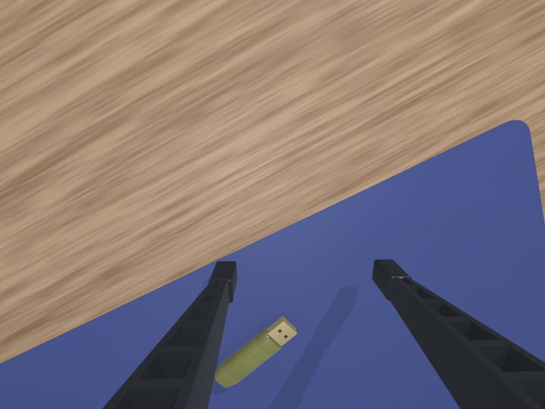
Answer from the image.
1. Does the spot at pixel (227, 232) sit beyond the 4 in mark from the camera?
A: No
B: Yes
B
2. Pick the nearer of the spot at pixel (186, 49) and the plug at pixel (254, 352).
A: the spot at pixel (186, 49)
B: the plug at pixel (254, 352)
A
3. How far does the camera sit from the spot at pixel (259, 211)?
A: 5 in
B: 3 in
C: 2 in
D: 8 in
A
